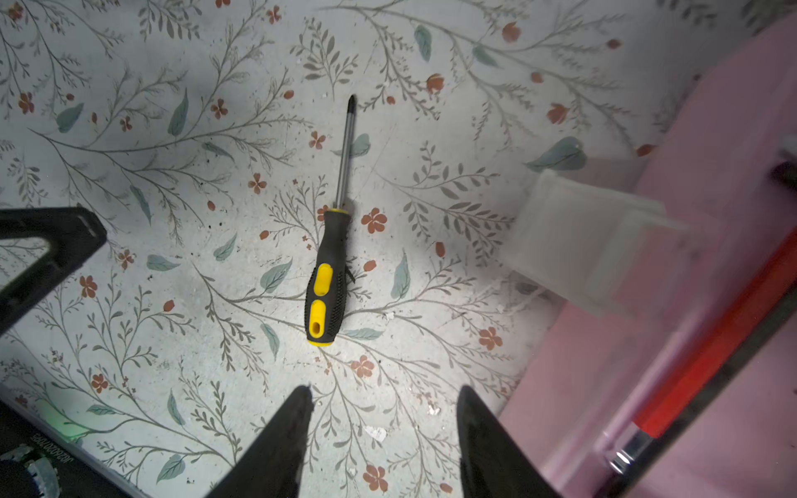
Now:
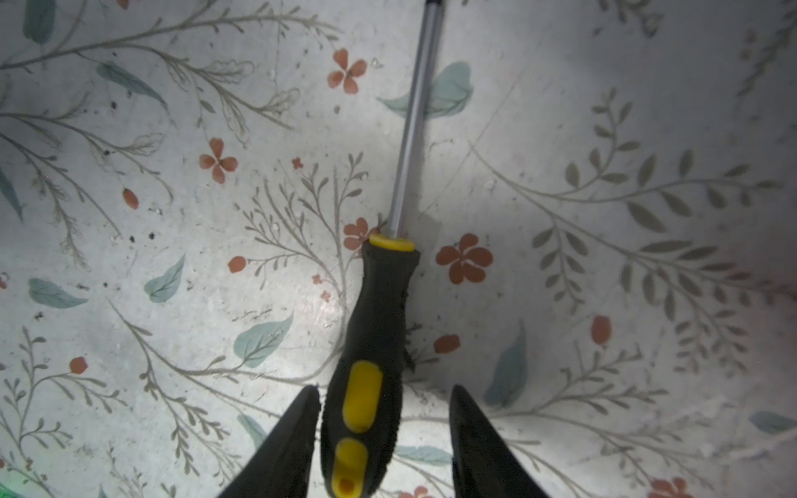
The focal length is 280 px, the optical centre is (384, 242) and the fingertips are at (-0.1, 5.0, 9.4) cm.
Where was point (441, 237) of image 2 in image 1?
[362, 210]
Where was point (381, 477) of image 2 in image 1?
[334, 326]
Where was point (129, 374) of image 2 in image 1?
[199, 307]
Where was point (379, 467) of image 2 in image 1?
[332, 318]
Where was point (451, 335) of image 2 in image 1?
[371, 260]
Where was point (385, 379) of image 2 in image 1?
[334, 272]
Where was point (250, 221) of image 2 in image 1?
[271, 211]
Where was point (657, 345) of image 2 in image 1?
[466, 254]
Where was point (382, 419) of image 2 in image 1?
[333, 291]
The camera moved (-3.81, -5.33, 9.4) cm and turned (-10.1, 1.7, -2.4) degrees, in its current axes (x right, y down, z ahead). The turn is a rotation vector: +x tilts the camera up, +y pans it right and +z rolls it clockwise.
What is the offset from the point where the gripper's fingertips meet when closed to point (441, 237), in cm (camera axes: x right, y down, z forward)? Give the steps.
Match in image 1: (362, 210)
Lens distortion: small
Corrected for the turn = (362, 210) rotated by (10.1, -1.7, 2.4) degrees = (355, 157)
Disparity in x = 355 − 441 = -86 px
Pixels from centre = 355 − 384 = -29 px
Depth = (focal length × move right − pixels from centre × move ahead) / disparity = (280 × (-3.81) − (-29) × 9.4) / (-86) = (-1066.8 − (-272.6)) / (-86) = -794.2 / (-86) = 9.2 cm
Right of the camera = (x − centre x) × depth / focal length = (441 − 384) × 9.2 / 280 = 1.9 cm
Down from the camera = (y − centre y) × depth / focal length = (237 − 242) × 9.2 / 280 = -0.2 cm
From the fingertips = (right, down, depth) − fingertips = (1.9, -0.2, 9.2) − (-0.1, 5.0, 9.4) = (2.0, -5.2, -0.2) cm
Between the fingers? no
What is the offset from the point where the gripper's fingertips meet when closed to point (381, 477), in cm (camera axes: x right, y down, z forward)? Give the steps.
Match in image 1: (334, 326)
Lens distortion: small
Corrected for the turn = (334, 326) rotated by (10.1, -1.7, 2.4) degrees = (325, 272)
Disparity in y = 272 − 477 = -205 px
Pixels from centre = 272 − 242 = 30 px
Depth = (focal length × move down − pixels from centre × move ahead) / disparity = (280 × (-5.33) − 30 × 9.4) / (-205) = (-1492.4 − 282) / (-205) = -1774.4 / (-205) = 8.7 cm
Right of the camera ≈ -0.1 cm
Down from the camera ≈ 6.9 cm
From the fingertips = (right, down, depth) − fingertips = (-0.1, 6.9, 8.7) − (-0.1, 5.0, 9.4) = (0.0, 1.9, -0.7) cm
Between the fingers? maybe
